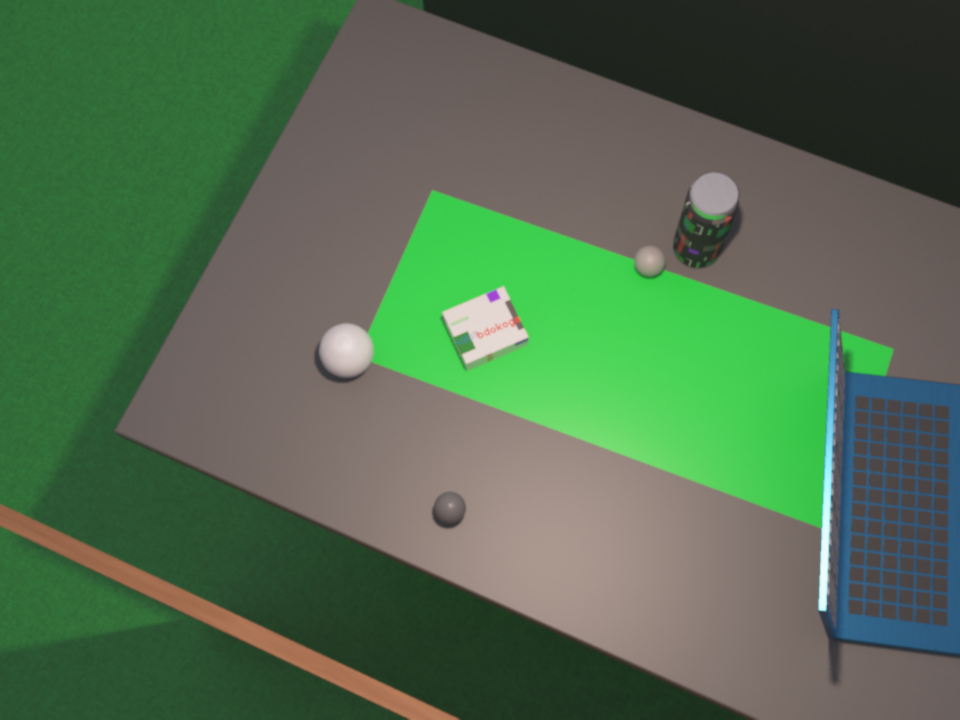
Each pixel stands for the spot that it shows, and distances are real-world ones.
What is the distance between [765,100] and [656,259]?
1.568ft

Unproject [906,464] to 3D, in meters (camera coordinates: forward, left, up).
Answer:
(1.425, -0.508, -0.124)

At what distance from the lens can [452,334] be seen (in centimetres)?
147.8

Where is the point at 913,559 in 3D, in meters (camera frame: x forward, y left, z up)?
(1.388, -0.503, -0.231)

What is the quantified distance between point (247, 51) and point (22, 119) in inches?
19.77

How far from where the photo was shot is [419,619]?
2201 mm

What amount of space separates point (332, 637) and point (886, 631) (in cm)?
112.7

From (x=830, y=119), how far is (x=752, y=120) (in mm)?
133

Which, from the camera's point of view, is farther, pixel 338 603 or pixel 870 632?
pixel 338 603

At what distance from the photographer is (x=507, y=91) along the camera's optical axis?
1.621m

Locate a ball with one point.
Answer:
(649,261)

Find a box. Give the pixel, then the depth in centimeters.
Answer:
[485,328], 147.9 centimeters

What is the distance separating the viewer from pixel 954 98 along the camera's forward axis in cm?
163.4

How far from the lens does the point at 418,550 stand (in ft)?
4.663

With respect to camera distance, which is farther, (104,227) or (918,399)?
(104,227)

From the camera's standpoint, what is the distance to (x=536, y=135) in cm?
159.8

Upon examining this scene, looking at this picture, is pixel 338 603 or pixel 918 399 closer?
pixel 918 399

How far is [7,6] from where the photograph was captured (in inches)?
104.91

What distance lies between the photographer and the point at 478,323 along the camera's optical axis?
4.859ft
